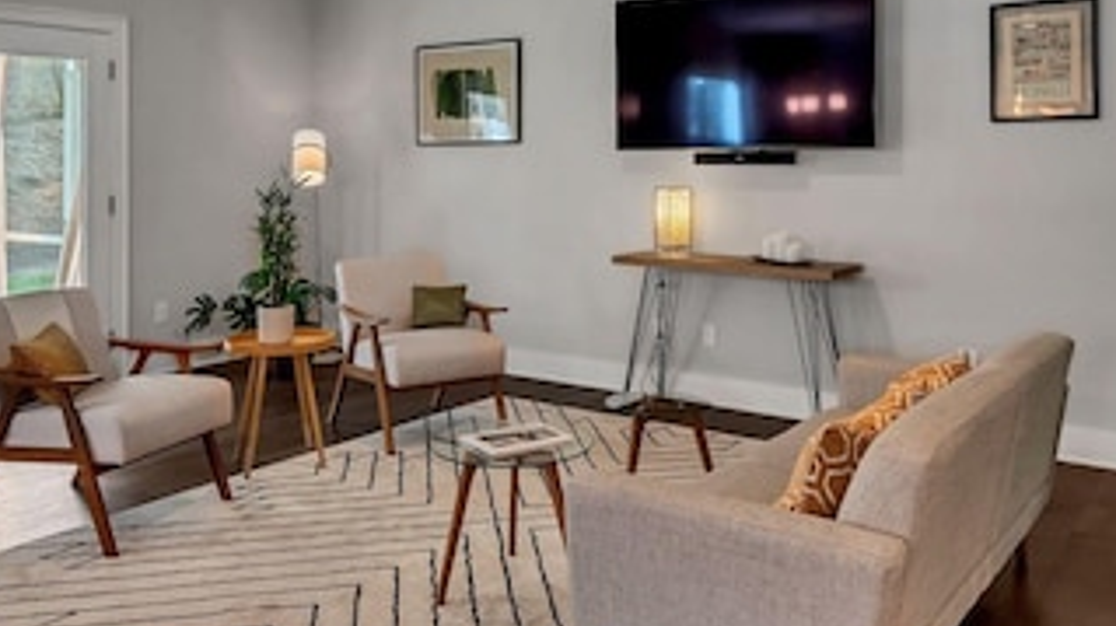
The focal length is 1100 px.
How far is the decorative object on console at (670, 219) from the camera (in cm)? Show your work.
Edge pixels: (674, 184), (674, 255)
True span ≈ 35.8 cm
Apparent span = 255 - 184 = 71 px
Distance from the camera = focal length * true span / apparent span = 1100 * 35.8 / 71 = 554.6 cm
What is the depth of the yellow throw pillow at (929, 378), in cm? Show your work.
Edge pixels: (886, 395), (968, 351)
True span ≈ 23.9 cm
Apparent span = sqrt((968 - 886)^2 + (395 - 351)^2) = 93 px
Distance from the camera = focal length * true span / apparent span = 1100 * 23.9 / 93 = 282.7 cm
